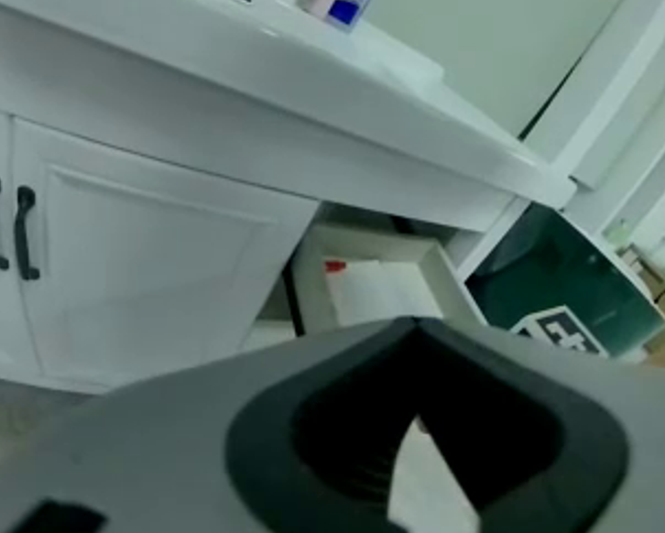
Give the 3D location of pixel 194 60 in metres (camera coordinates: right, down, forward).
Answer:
(-0.092, -0.119, 0.180)

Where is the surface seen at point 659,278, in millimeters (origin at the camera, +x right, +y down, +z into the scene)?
(2535, 308, 1938)

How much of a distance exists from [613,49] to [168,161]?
1582 millimetres

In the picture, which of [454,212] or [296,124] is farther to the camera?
[454,212]

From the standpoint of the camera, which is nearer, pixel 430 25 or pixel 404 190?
pixel 404 190

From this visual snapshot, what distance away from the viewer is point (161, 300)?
0.408 metres

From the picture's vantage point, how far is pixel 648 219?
1933mm

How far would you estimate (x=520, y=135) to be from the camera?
123.8 centimetres

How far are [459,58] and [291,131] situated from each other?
3.107 ft

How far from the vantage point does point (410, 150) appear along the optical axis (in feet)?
0.907

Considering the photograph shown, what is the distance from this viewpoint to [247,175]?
0.987 ft

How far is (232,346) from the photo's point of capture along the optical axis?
0.520m

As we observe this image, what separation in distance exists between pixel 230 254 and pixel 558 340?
0.327m

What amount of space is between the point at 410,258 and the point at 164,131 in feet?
1.292

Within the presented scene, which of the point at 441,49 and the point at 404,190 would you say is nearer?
the point at 404,190

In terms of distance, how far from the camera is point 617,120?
128.4 centimetres

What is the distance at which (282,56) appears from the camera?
0.188 meters

